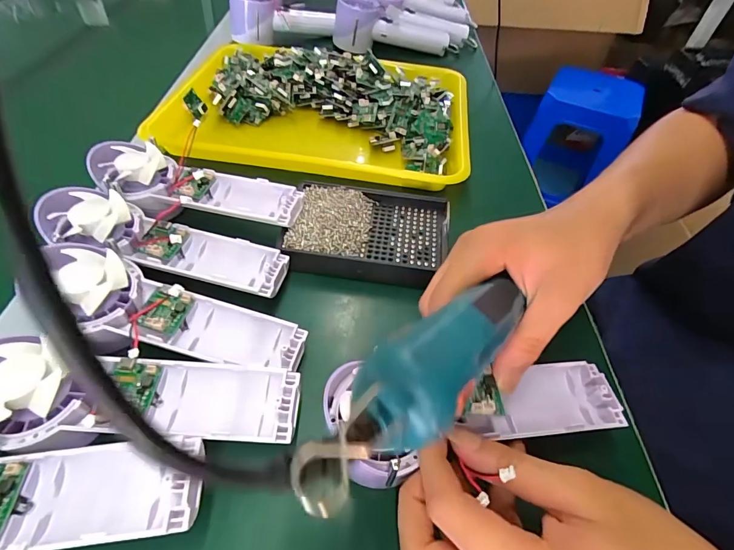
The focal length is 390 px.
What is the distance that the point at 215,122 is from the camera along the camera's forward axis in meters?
0.437

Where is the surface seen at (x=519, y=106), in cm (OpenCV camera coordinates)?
(55.8, -61.7, 141.5)

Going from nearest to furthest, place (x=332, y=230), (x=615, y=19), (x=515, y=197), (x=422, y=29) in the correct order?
(x=332, y=230), (x=422, y=29), (x=515, y=197), (x=615, y=19)

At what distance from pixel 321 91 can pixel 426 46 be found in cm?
23.5

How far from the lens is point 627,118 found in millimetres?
1061

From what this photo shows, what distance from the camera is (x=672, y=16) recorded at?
1.778 m

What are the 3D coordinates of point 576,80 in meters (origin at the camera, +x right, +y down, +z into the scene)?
(0.662, -0.615, 1.224)

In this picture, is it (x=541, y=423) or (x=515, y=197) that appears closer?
(x=541, y=423)

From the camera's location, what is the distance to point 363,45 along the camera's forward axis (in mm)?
575

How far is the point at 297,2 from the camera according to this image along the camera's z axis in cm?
68.9

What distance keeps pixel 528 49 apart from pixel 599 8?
21.3 cm

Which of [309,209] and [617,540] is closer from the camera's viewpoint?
[617,540]

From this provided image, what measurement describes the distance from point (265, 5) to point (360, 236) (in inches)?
17.11

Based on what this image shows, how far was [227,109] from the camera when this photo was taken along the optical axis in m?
0.434

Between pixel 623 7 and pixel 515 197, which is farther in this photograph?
pixel 623 7

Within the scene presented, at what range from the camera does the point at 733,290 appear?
293 millimetres

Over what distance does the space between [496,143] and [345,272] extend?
22.36 inches

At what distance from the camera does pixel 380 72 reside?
0.452 m

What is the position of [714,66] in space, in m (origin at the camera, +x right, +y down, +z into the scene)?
(0.934, -0.559, 1.038)

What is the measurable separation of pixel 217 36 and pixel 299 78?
29.4 centimetres

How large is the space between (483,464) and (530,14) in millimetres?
1275

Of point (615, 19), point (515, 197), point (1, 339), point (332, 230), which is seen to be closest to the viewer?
point (1, 339)

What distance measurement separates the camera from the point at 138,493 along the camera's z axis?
0.189 metres
